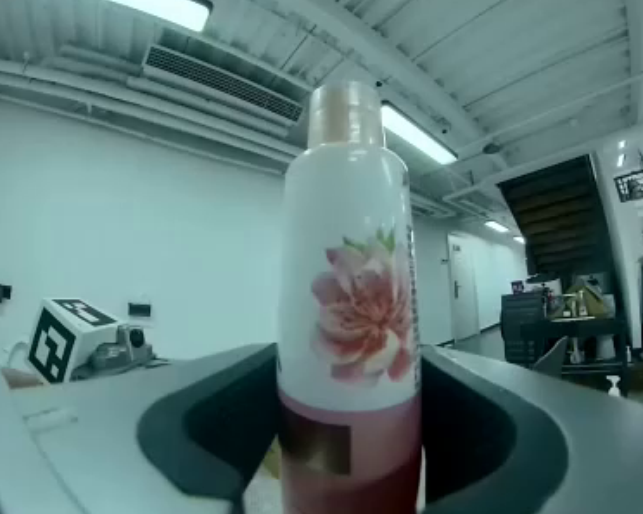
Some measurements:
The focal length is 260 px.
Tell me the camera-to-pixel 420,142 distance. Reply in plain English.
Pixel 420,142 appears at a camera distance of 2.06 m.
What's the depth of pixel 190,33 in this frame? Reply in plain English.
The camera sees pixel 190,33 at a depth of 1.23 m.
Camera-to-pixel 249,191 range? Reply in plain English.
Pixel 249,191 has a depth from the camera of 2.56 m.
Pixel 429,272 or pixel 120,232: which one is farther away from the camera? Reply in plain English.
Of the pair pixel 429,272 and pixel 120,232, the one farther out is pixel 429,272.
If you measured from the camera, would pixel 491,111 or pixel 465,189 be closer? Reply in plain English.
Of pixel 465,189 and pixel 491,111, the one nearer the lens is pixel 491,111.
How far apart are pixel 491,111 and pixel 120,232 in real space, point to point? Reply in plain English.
The 3D distance between pixel 491,111 and pixel 120,232 comes to 3.51 m.
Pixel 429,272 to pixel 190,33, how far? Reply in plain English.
Pixel 190,33 lies at a distance from pixel 429,272 of about 4.20 m.
